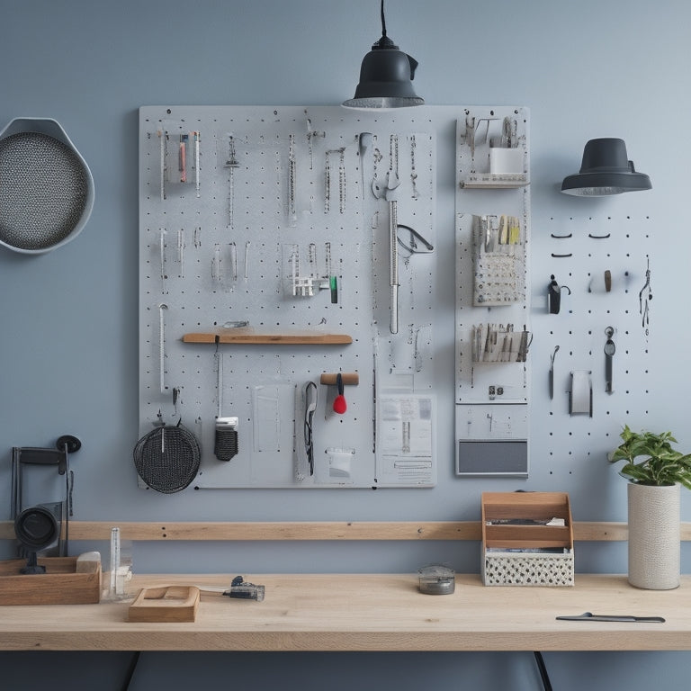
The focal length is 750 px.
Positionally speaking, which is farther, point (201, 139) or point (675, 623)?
point (201, 139)

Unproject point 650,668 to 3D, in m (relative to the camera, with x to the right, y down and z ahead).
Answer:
(0.96, 1.02, 2.37)

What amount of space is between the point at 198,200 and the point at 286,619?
4.17 feet

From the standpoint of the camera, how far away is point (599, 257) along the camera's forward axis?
2.38m

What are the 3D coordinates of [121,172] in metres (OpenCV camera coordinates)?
(-0.71, -0.54, 2.37)

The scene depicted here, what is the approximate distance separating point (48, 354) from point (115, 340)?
0.22 meters

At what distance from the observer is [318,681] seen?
2352mm

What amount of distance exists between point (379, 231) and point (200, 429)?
2.74ft

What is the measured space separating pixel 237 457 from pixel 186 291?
0.54 metres

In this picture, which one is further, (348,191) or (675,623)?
(348,191)

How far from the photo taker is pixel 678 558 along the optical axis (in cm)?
220

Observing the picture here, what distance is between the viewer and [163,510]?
2365mm

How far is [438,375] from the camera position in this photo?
7.80ft

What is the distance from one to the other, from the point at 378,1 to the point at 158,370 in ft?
4.39

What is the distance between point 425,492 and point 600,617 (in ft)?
2.09

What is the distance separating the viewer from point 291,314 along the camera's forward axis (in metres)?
2.36

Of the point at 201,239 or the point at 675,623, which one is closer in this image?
the point at 675,623

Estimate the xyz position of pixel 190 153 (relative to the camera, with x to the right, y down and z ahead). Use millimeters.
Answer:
(-484, -599, 2344)

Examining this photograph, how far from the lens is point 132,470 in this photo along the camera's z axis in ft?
7.76

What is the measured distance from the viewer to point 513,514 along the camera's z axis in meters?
2.31

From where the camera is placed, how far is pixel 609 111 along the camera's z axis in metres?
2.38
